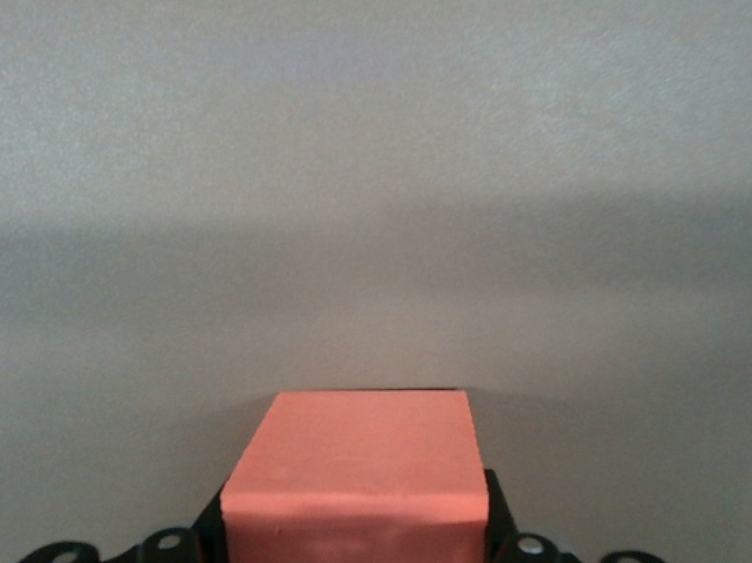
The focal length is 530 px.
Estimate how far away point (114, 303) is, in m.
0.16
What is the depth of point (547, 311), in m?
0.17
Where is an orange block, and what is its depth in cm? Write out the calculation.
Location: (355, 500)
Edge pixels: (223, 508), (486, 508)
Apparent span = 486 − 223 = 263 px
True span ≈ 6.1 cm
Depth = focal length × true span ÷ apparent span = 530 × 6.1 ÷ 263 = 12.3 cm
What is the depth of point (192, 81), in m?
0.15
